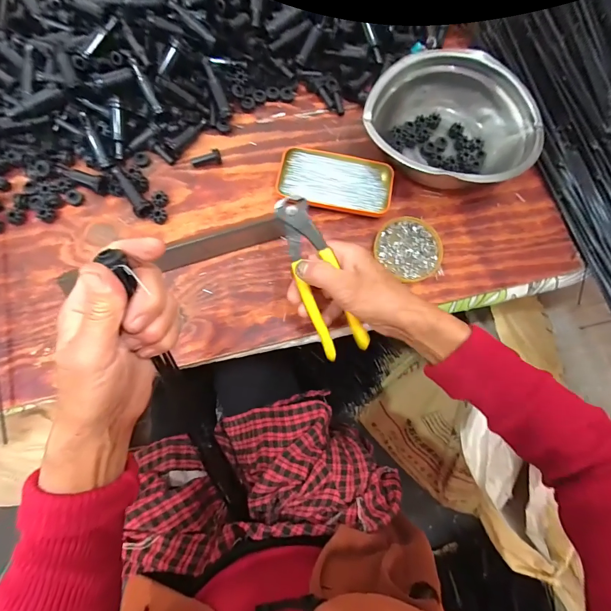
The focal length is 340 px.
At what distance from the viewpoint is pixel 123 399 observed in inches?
9.41

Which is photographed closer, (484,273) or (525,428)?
(525,428)

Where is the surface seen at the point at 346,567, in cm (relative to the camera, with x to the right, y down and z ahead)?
(4.4, 27.7, 36.5)

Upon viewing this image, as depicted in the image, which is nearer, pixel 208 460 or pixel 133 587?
pixel 208 460

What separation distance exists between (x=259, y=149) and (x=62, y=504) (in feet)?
1.410

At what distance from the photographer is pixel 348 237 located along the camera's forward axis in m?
0.436

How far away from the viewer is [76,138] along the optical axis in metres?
0.429

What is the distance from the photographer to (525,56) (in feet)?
1.655

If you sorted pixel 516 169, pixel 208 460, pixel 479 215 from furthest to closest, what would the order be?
1. pixel 479 215
2. pixel 516 169
3. pixel 208 460

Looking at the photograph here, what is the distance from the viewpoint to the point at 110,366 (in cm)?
22.0

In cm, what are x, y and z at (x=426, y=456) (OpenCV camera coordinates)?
(34.8, 43.5, 99.1)

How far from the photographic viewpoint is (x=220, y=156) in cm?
45.5

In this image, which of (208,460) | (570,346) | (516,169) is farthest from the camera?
(570,346)

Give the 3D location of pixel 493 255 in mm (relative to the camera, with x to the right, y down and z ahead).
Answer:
(243, -65, 447)

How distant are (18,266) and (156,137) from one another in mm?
231

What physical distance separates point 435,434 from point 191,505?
0.708m

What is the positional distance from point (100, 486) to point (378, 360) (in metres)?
0.906

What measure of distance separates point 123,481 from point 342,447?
34.1 centimetres

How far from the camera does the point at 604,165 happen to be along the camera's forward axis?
0.466 meters

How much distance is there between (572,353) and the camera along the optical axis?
77.6cm

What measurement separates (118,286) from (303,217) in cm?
18.0

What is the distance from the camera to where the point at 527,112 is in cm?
44.7

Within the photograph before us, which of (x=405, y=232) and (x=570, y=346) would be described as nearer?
(x=405, y=232)
